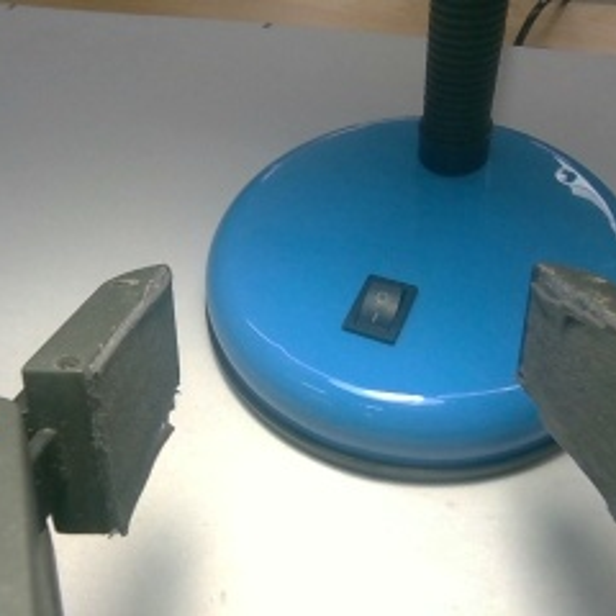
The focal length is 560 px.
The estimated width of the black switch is fourteen millimetres.
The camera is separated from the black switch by one hundred fifty-seven millimetres.
